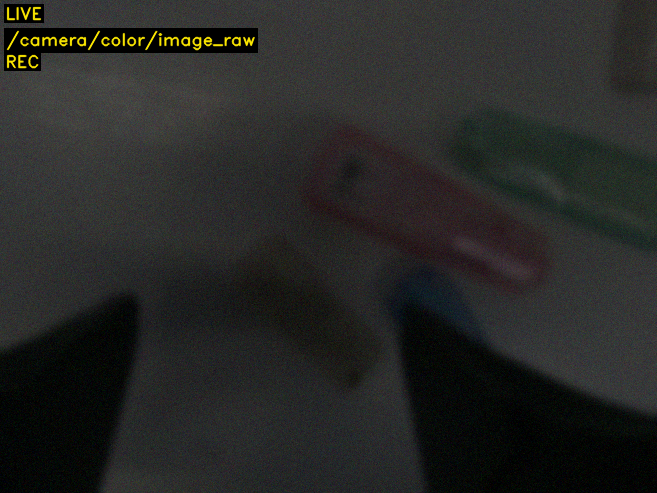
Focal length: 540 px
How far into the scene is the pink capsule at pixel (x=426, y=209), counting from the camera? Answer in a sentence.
The camera is 162 mm from the pink capsule at pixel (x=426, y=209).
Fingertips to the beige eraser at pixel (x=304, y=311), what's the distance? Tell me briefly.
20 mm away.
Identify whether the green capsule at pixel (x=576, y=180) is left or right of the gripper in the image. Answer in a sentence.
It's right for the green capsule at pixel (x=576, y=180).
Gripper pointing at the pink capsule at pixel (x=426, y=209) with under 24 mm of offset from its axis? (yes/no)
no
